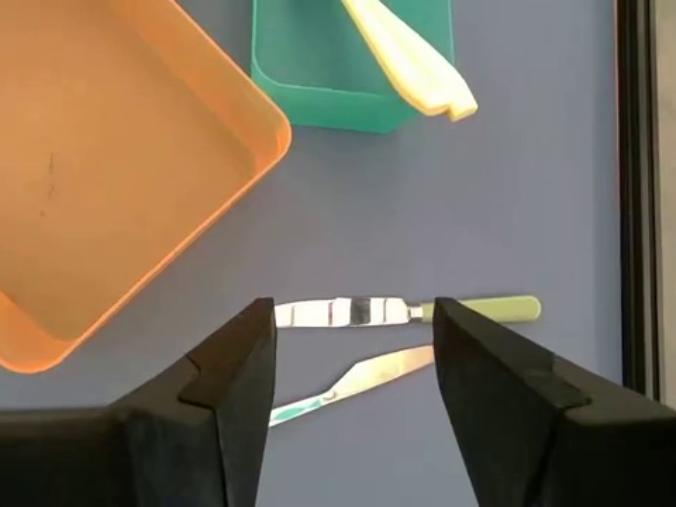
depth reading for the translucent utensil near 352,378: 12.2 inches
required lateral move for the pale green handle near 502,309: right
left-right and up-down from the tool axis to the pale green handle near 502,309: right: 5.3 inches, then down: 4.1 inches
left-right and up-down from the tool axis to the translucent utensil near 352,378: right: 0.8 inches, then down: 5.3 inches
